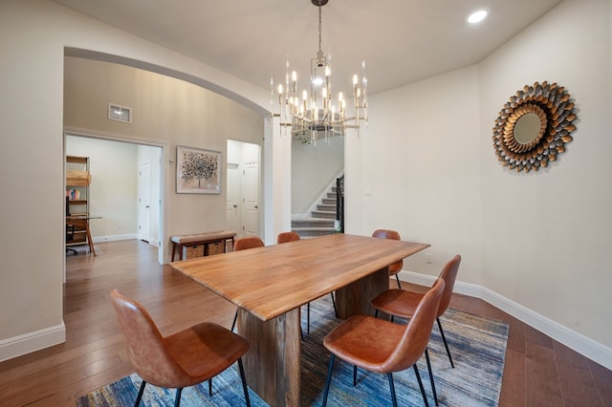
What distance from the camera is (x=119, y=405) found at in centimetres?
146

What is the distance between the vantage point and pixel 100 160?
6.59m

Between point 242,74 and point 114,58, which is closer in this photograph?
point 114,58

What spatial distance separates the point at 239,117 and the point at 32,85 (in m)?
3.89

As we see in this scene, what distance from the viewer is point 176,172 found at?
4660mm

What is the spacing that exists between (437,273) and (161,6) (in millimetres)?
4169

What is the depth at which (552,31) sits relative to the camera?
7.30 ft

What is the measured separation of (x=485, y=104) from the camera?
2.98m

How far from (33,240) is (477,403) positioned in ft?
10.9

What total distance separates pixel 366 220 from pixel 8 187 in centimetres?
389

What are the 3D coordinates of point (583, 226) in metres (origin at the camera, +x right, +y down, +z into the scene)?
(2.22, 0.19, 2.03)

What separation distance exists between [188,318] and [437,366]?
88.6 inches

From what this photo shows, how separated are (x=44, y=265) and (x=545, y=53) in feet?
15.4

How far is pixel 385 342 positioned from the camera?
52.8 inches

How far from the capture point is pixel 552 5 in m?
2.16

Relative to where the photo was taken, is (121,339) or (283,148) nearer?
(121,339)

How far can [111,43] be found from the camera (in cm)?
238

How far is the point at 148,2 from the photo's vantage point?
2084 mm

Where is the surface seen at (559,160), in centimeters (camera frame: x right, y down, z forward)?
(221, -38, 221)

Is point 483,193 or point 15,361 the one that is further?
point 483,193

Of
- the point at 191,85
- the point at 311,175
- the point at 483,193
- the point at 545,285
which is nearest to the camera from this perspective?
the point at 545,285

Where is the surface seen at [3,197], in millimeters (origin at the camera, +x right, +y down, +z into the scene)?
(-2264, -47, 1899)

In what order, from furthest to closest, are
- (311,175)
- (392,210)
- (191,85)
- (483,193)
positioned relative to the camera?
1. (311,175)
2. (191,85)
3. (392,210)
4. (483,193)
